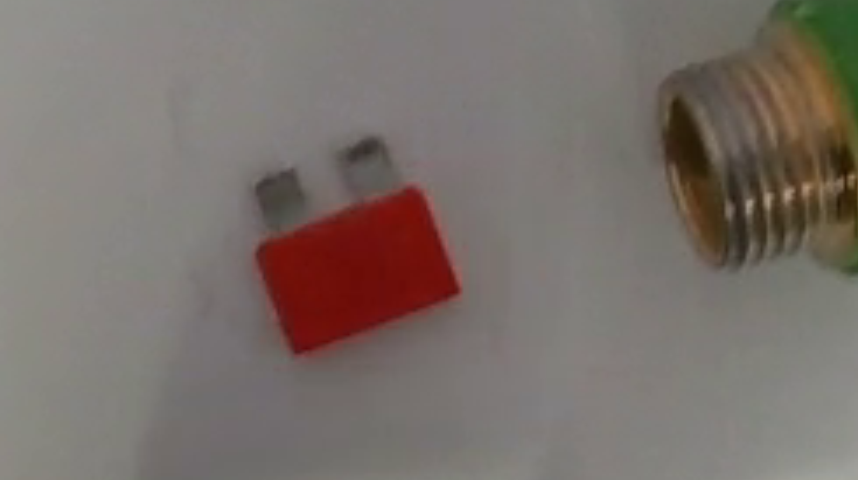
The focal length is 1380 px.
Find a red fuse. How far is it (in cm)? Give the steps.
Pixel: (362, 268)
Edges: (260, 275), (430, 210)
Size in the image = sqrt((430 - 260)^2 + (275 - 210)^2) = 182 px
True size: about 1.9 cm
Depth = focal length * true size / size in the image = 1380 * 1.9 / 182 = 14.4 cm
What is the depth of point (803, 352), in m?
0.151
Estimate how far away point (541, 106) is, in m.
0.142
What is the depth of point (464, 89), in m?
0.141
